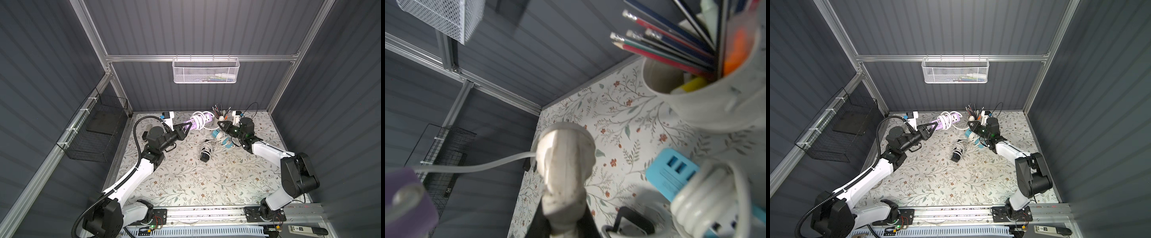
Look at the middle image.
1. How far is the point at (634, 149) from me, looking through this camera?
290 mm from the camera.
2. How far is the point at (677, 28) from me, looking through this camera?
169 mm from the camera.
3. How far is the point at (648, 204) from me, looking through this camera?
244 mm from the camera.
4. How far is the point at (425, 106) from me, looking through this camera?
541 mm from the camera.
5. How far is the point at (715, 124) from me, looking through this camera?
185 mm from the camera.
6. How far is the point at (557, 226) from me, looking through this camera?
63 mm from the camera.
